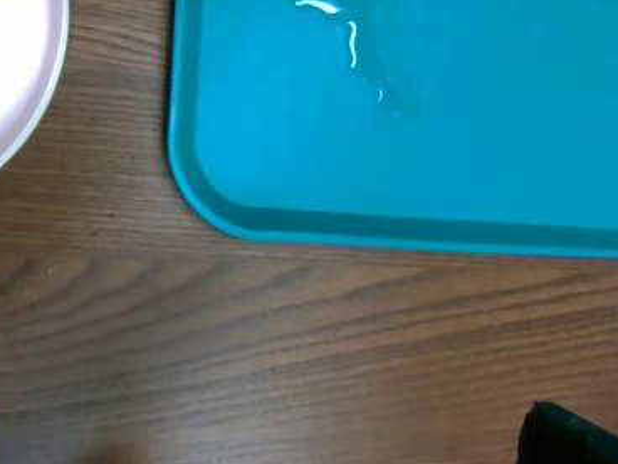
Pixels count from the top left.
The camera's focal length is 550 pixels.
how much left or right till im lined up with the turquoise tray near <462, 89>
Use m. Right 0.113 m
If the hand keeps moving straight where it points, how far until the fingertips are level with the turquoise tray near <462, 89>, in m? 0.232 m
